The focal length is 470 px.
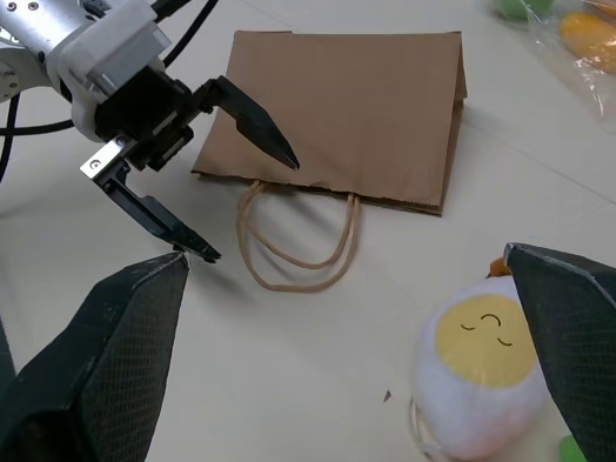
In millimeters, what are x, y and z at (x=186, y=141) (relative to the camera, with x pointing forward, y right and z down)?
(303, -80, -59)

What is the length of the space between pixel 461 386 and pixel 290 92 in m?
0.277

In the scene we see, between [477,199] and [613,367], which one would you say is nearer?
[613,367]

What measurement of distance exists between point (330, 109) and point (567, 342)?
0.326m

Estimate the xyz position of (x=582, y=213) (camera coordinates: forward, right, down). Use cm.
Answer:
(34.2, 20.2, -1.3)

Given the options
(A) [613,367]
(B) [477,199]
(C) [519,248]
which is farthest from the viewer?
(B) [477,199]

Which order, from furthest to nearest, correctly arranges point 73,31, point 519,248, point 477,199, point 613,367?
point 477,199
point 73,31
point 519,248
point 613,367

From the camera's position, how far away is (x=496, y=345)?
8.71 inches

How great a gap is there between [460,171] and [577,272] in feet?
1.036

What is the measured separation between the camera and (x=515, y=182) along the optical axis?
367mm

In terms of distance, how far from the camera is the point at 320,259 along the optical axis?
329 millimetres

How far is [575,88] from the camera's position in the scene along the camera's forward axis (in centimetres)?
43.0

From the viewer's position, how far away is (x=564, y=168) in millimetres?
373

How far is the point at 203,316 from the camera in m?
0.305

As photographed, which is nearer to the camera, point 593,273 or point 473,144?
point 593,273

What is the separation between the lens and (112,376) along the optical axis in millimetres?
64

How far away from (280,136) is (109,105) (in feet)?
0.331

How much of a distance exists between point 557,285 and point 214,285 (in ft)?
0.863

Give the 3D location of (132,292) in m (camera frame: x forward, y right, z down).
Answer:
(0.073, -0.028, 0.010)

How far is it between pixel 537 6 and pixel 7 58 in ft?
1.584

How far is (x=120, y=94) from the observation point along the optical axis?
254 mm

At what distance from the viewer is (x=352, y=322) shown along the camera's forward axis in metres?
0.296

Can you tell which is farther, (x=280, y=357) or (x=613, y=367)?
(x=280, y=357)
